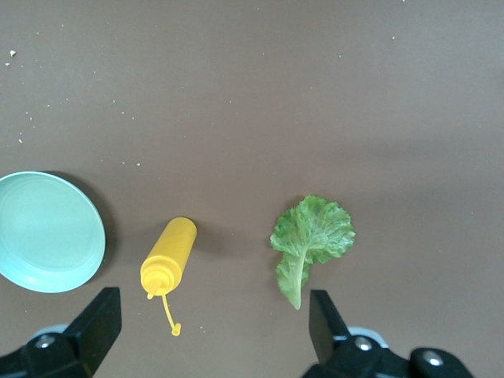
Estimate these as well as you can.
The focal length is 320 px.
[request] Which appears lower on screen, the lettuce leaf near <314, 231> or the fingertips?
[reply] the fingertips
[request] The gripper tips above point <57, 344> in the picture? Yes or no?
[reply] yes
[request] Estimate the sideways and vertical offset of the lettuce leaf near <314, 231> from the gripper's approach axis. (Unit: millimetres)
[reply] right: 124 mm, then down: 54 mm
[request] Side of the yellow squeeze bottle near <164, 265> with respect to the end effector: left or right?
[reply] left
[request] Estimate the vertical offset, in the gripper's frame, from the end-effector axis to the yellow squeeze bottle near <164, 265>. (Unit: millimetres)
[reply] down: 58 mm
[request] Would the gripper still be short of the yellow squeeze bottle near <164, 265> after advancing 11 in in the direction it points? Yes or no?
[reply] no
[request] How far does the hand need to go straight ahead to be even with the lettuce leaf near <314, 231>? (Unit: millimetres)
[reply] 309 mm
